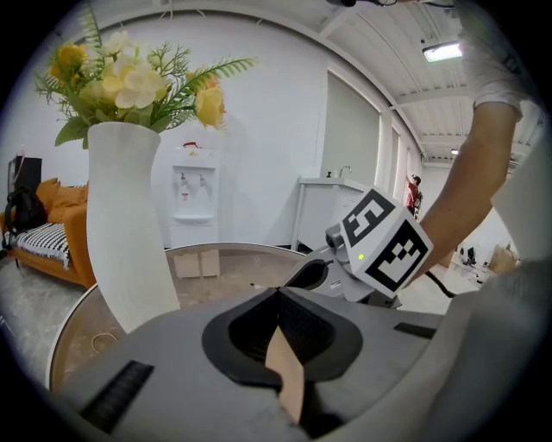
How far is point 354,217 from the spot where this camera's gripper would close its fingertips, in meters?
0.094

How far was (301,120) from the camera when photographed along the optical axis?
1123 millimetres

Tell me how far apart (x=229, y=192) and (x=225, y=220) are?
254 millimetres

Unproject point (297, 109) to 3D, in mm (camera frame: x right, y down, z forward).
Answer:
(220, -1145, 1078)

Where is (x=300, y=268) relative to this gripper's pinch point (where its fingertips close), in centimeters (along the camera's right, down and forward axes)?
(2.8, 1.7, 7.6)

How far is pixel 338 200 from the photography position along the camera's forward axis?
0.883 meters

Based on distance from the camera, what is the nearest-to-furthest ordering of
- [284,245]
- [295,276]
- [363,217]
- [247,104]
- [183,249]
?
[363,217], [295,276], [183,249], [247,104], [284,245]

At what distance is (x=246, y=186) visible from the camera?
3.626ft

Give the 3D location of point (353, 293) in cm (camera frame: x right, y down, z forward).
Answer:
(7.3, 6.9, 10.4)

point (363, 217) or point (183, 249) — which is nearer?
point (363, 217)

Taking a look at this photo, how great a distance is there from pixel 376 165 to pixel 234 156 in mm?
2395

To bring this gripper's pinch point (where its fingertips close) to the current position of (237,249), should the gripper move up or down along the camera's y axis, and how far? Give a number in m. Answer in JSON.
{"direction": "down", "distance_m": 0.045}

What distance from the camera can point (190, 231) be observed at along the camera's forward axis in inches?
28.80

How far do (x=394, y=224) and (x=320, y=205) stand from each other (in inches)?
40.28

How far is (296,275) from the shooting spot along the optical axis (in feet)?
0.595

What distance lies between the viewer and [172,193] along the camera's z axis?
0.646 metres

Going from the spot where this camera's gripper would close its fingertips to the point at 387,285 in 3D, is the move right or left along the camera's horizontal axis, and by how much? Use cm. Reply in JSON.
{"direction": "right", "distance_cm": 8.5}

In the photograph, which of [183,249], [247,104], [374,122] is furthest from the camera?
[374,122]

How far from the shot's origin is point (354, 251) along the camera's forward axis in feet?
0.325

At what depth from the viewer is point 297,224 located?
1.322 m

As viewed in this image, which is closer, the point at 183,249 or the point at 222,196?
the point at 183,249

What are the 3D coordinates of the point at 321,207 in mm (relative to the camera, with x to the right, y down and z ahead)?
(370, -112, 1038)

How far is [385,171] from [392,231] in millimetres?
2864

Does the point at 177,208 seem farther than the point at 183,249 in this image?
Yes

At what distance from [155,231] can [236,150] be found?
1.085 m

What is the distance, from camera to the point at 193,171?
65.6 cm

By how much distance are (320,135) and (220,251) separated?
1.489m
